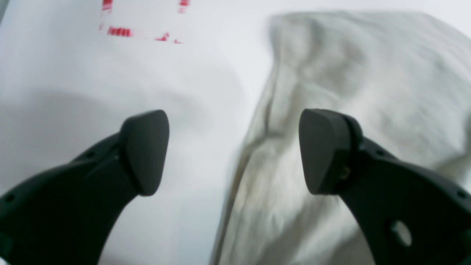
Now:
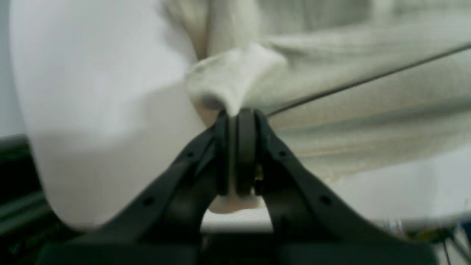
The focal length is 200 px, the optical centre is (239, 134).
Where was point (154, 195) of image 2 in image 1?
on the gripper
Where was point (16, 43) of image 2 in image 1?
out of view
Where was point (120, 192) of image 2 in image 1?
out of view
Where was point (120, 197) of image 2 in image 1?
out of view
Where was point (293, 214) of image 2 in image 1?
on the gripper
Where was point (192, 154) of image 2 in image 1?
on the gripper
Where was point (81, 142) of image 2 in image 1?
out of view
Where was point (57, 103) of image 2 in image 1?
out of view
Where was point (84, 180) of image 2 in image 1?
out of view
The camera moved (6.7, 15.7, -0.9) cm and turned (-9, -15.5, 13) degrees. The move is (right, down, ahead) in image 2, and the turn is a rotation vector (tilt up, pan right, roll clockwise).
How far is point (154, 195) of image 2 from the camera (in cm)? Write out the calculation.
Same point in image 1: it moves with the camera, so can't triangulate
Estimated depth ≈ 6.3 cm
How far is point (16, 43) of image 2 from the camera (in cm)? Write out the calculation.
Same point in image 1: out of view, so can't triangulate
Estimated depth ≈ 26.4 cm
